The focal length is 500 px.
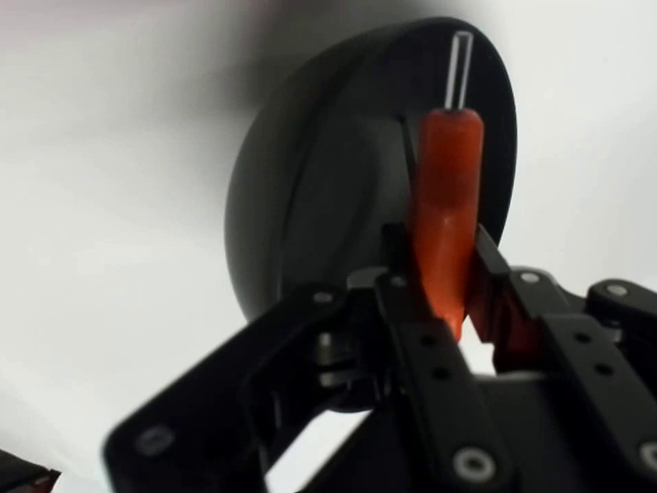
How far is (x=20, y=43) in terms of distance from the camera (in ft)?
0.641

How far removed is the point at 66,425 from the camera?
1.133 feet

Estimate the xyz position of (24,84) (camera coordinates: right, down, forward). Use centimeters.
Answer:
(-11.9, -6.3, 20.5)

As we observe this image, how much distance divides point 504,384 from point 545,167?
255mm

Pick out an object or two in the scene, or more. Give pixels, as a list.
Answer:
- black bowl (336, 206)

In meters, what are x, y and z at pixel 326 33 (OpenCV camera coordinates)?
(0.000, -0.092, 0.219)

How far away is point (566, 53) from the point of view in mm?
259

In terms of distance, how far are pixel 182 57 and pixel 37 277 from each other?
140mm

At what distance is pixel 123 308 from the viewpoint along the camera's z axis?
29.1cm

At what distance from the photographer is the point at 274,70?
0.733ft

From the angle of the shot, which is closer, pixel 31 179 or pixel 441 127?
pixel 441 127

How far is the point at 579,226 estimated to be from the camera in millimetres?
354

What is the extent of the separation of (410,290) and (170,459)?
0.065 meters

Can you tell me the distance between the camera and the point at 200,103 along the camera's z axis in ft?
0.737

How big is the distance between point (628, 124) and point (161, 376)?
0.339 meters

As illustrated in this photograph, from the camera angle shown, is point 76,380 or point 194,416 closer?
point 194,416

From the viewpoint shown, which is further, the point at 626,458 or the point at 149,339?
the point at 149,339

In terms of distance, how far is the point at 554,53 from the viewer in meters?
0.257
